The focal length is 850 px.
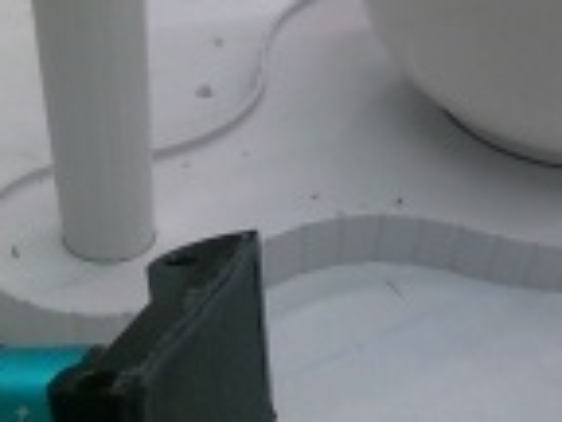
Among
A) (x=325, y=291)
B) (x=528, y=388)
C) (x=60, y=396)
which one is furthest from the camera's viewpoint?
(x=325, y=291)

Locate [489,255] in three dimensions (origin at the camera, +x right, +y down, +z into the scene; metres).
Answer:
(0.056, 0.012, 0.222)

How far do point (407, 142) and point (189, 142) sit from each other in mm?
62

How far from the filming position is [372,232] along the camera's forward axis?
22.4 centimetres

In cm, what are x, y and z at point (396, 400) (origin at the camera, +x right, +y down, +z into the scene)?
(2.6, 4.3, 19.0)

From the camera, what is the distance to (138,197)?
0.199 m

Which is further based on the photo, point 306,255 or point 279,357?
point 306,255

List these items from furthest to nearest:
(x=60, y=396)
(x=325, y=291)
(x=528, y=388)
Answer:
(x=325, y=291)
(x=528, y=388)
(x=60, y=396)

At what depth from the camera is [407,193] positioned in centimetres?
23.2

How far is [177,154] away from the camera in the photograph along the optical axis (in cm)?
24.0

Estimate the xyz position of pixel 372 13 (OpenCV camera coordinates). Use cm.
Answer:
(2.6, -5.5, 24.1)

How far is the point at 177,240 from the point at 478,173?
0.088 m

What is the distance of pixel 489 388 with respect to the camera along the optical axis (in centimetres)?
19.4

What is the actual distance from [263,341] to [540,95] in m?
0.126

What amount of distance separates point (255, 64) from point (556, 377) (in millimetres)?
158

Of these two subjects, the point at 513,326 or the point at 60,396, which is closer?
the point at 60,396

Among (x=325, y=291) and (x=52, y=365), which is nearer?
(x=52, y=365)

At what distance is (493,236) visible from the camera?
0.221m

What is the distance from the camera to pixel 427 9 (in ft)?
0.714

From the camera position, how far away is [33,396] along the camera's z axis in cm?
8.5

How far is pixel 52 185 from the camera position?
22.5 centimetres

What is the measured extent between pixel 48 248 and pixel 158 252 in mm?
24

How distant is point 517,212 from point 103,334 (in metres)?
0.112
